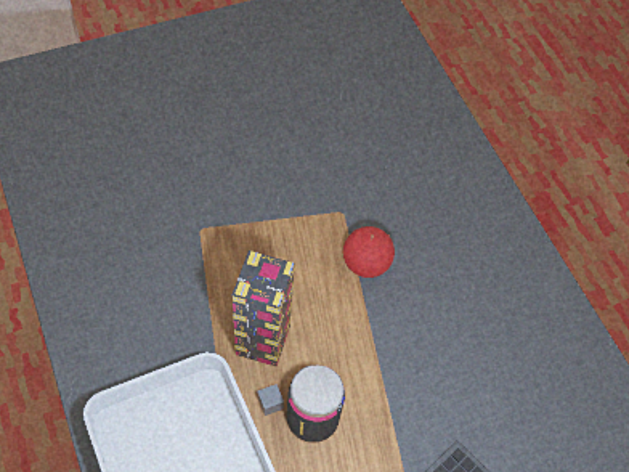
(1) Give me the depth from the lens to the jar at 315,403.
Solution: From where the picture was taken, the jar at 315,403 is about 1119 mm away.
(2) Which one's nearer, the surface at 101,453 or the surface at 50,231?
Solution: From the camera's viewpoint, the closer of the surface at 101,453 and the surface at 50,231 is the surface at 101,453.
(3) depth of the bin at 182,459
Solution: The camera is separated from the bin at 182,459 by 1182 mm.
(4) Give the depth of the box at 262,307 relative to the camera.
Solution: Relative to the camera, the box at 262,307 sits at a depth of 1117 mm.
